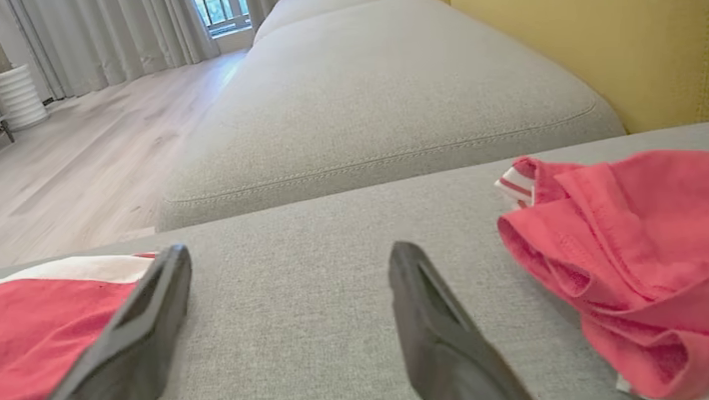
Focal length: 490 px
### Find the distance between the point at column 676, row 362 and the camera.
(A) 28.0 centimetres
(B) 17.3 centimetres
(B) 17.3 centimetres

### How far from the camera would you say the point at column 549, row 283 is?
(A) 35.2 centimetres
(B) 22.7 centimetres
(B) 22.7 centimetres

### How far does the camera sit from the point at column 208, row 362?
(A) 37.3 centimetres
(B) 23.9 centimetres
(B) 23.9 centimetres

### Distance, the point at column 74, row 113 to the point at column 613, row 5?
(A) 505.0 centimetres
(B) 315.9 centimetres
(B) 315.9 centimetres

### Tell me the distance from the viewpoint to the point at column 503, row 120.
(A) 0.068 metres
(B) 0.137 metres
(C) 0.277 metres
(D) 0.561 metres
(D) 0.561 metres

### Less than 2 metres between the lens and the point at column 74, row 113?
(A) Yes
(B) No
(B) No

